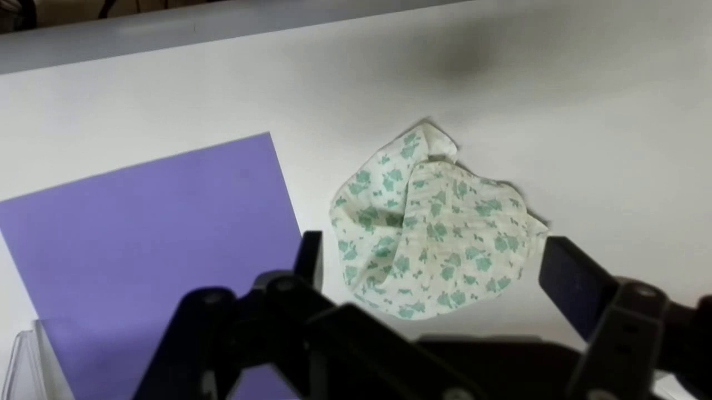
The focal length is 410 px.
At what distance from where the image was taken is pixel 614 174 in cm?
42.9

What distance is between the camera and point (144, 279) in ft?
1.288

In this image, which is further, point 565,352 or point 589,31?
point 589,31

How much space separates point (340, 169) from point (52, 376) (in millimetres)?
343

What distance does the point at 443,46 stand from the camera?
38.8 cm

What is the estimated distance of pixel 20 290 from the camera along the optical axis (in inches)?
15.06

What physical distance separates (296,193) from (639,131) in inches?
14.14

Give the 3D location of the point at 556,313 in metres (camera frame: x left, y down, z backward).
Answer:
(-0.218, 0.122, -0.448)

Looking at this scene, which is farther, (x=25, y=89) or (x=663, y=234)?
(x=663, y=234)

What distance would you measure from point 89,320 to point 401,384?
0.425 metres

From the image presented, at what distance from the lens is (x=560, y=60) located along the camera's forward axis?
0.403 m

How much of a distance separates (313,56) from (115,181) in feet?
0.708

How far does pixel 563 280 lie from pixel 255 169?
0.302 meters

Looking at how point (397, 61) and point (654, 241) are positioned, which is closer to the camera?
point (397, 61)

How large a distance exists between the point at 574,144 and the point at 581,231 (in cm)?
9.3

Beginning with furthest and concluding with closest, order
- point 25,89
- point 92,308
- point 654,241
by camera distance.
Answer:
point 654,241 → point 92,308 → point 25,89

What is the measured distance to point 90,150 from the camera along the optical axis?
14.55 inches

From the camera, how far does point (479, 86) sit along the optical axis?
15.67 inches

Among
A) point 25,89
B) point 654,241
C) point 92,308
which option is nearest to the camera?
point 25,89

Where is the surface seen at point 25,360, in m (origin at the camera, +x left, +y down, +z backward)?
(0.299, 0.143, -0.368)

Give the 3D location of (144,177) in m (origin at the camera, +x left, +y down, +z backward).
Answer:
(0.197, -0.023, -0.378)

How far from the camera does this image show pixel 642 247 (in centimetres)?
44.5

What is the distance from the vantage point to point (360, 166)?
397 mm
